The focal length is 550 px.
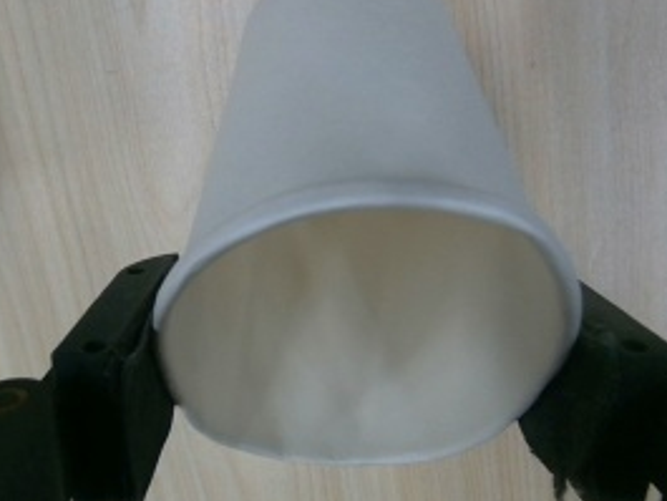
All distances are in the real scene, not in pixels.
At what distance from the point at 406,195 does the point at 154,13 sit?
166mm

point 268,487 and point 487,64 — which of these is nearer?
point 487,64

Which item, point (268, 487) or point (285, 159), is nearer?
point (285, 159)

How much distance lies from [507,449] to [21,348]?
200 mm

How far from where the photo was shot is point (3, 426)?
0.194ft

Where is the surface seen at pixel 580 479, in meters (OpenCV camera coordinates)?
(0.033, 0.031, 0.076)

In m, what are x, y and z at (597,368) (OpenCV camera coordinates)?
(0.033, 0.015, 0.072)

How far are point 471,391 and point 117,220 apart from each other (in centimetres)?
16.2

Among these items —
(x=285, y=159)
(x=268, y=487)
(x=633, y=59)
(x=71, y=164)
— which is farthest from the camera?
(x=268, y=487)

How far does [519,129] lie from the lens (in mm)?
183

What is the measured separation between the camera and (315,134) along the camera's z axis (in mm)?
63

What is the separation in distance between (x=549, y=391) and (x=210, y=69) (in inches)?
6.07

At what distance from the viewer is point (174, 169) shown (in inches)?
7.76

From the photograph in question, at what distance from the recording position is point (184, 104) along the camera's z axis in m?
0.192

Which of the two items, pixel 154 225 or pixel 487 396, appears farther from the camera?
pixel 154 225

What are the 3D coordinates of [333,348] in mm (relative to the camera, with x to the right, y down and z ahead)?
(0, 15, 86)

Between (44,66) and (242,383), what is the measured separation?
0.555 ft

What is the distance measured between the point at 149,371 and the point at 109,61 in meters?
0.154

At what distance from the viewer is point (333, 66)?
0.241 feet

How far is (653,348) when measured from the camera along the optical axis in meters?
0.070

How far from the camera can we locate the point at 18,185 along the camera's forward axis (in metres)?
0.205

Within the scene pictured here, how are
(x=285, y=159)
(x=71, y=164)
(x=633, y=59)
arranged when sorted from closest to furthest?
(x=285, y=159), (x=633, y=59), (x=71, y=164)

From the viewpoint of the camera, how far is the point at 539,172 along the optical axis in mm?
186
